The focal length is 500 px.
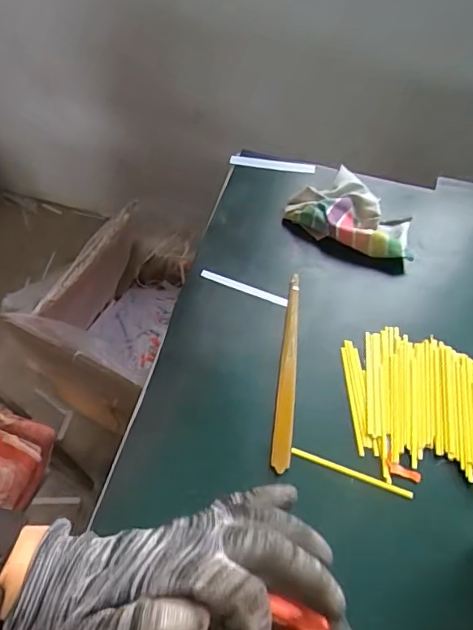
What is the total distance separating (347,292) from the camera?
0.55 metres

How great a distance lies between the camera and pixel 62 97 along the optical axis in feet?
4.54

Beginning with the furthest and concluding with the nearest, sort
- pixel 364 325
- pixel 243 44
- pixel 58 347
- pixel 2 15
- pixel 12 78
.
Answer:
pixel 12 78
pixel 2 15
pixel 243 44
pixel 58 347
pixel 364 325

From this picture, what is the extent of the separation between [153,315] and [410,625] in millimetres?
839

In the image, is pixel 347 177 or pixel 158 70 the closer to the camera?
pixel 347 177

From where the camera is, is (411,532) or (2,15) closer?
(411,532)

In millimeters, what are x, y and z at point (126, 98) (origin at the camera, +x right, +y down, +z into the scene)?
(-289, -569, 1323)

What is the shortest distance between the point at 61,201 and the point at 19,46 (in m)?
0.42

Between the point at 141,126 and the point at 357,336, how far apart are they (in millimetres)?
1071

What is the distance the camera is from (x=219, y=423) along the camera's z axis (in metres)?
0.47

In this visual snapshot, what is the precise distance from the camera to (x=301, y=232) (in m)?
0.60

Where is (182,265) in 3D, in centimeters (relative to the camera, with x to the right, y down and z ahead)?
(-12.2, -11.3, 113.8)

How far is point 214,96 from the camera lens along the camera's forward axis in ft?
4.01

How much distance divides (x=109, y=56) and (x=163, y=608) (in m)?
1.30

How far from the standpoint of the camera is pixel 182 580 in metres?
0.23

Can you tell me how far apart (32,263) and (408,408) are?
1140mm

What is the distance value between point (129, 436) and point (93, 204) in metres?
1.15

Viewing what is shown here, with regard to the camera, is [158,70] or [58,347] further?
[158,70]

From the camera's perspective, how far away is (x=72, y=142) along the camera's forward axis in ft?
4.86

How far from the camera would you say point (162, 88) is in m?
1.26

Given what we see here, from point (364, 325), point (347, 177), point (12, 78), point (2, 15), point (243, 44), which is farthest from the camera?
point (12, 78)

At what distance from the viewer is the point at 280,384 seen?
0.48 meters

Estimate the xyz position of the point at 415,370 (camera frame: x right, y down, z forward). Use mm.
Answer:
(179, 56, 504)
